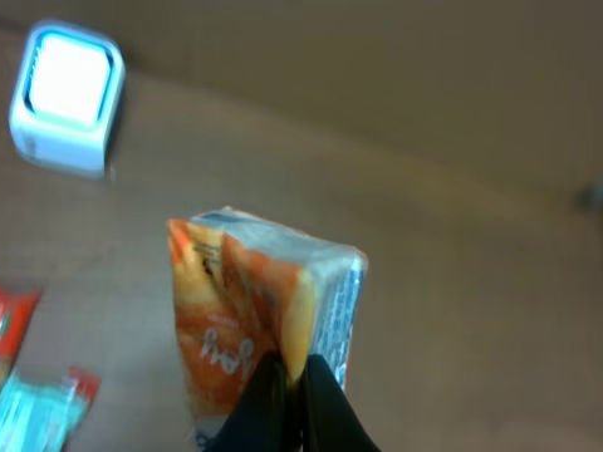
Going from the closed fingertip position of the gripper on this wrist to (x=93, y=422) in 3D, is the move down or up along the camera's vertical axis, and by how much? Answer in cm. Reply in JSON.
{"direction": "down", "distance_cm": 15.4}

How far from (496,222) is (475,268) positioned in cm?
8.6

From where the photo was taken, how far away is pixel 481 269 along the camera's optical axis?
1.877 ft

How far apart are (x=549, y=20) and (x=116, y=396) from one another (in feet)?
1.873

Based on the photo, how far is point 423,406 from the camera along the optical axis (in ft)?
1.606

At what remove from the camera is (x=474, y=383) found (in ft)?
1.700

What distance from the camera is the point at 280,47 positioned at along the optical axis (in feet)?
1.587

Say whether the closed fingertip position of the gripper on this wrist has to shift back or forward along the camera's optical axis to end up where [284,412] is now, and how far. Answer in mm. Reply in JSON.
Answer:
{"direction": "back", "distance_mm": 26}

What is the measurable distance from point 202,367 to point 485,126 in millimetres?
567

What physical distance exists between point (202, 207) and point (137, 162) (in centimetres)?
9.2

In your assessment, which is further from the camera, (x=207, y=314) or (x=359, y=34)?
(x=359, y=34)

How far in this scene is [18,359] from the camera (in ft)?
1.257

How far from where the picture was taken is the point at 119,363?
1.337ft

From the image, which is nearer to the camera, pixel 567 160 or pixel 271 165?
pixel 271 165

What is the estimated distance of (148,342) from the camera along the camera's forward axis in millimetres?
421

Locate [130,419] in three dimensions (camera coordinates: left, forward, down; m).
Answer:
(0.168, 0.396, 0.190)

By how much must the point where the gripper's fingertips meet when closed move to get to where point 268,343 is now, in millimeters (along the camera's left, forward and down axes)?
(7, 0, -7)

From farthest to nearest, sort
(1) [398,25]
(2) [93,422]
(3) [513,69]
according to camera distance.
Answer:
(3) [513,69] > (1) [398,25] > (2) [93,422]

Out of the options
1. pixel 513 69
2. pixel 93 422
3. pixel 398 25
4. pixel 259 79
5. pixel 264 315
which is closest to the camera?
pixel 264 315

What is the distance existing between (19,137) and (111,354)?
242 millimetres

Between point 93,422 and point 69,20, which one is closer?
point 93,422

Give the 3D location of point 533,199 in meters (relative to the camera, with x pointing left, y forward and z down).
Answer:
(-0.365, 0.639, -0.043)

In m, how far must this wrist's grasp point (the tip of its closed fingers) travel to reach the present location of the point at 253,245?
0.032

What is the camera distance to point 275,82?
1.777ft

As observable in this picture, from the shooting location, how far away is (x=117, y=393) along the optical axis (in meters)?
0.400

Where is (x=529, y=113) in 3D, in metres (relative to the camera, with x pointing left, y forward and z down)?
(-0.299, 0.531, -0.147)

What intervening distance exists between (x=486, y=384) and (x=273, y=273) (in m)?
0.533
